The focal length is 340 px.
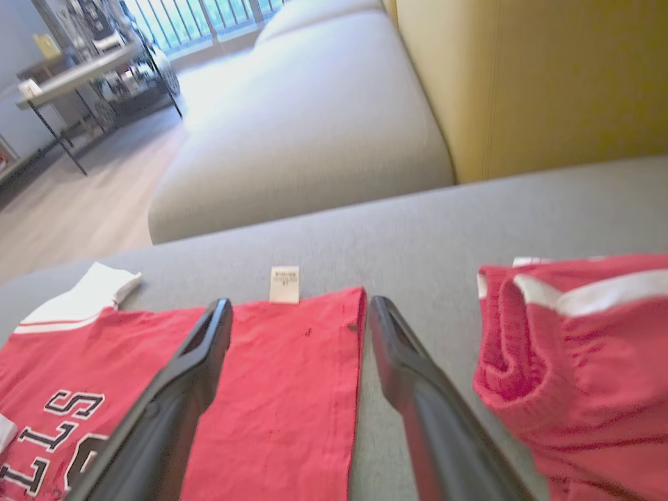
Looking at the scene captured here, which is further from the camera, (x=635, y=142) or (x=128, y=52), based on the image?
(x=128, y=52)

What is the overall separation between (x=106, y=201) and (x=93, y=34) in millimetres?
1607

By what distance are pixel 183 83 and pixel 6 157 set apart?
1511 mm

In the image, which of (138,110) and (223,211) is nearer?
(223,211)

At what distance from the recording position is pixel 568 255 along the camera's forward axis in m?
0.29

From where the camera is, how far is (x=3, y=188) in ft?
7.31

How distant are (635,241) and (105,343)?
1.562 feet

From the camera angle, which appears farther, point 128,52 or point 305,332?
point 128,52

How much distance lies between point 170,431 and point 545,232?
1.111 ft

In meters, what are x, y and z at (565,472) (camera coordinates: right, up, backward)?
(0.115, -0.110, -0.170)

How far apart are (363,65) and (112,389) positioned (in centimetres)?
84.8

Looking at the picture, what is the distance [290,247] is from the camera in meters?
0.38

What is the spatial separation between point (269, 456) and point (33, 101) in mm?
2300

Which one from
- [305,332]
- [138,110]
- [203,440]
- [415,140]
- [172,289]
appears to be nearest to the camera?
[203,440]

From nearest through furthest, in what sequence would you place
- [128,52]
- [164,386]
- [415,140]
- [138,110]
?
1. [164,386]
2. [415,140]
3. [128,52]
4. [138,110]

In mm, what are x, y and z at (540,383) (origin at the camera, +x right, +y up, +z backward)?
(108, -70, -186)

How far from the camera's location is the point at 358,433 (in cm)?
21.2

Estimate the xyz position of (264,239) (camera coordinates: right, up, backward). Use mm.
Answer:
(-84, 14, -407)

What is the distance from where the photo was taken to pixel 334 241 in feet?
1.20

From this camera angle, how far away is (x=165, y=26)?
3.45 metres

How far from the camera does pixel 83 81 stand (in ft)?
5.75

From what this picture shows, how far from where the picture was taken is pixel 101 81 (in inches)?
102.00

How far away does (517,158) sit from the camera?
495 millimetres
